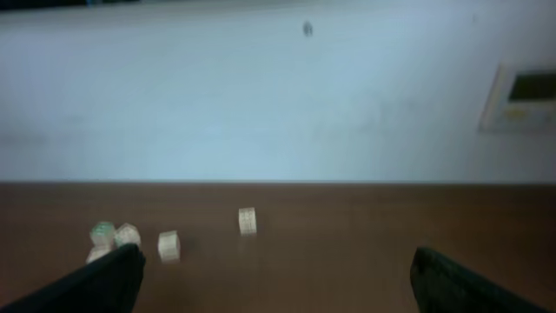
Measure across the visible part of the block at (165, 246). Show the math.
True size ≈ 3.5 cm
Endpoints: (158, 247), (179, 246)
Apparent size = √((179 - 158)² + (247 - 246)²) = 21 px
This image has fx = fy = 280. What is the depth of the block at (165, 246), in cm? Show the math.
Depth = focal length × true size / apparent size = 280 × 3.5 / 21 = 46.7 cm
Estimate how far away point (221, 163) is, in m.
0.667
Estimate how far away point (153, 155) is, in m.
0.671
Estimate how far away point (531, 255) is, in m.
0.460
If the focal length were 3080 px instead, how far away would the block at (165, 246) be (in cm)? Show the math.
Depth = focal length × true size / apparent size = 3080 × 3.5 / 21 = 513.3 cm
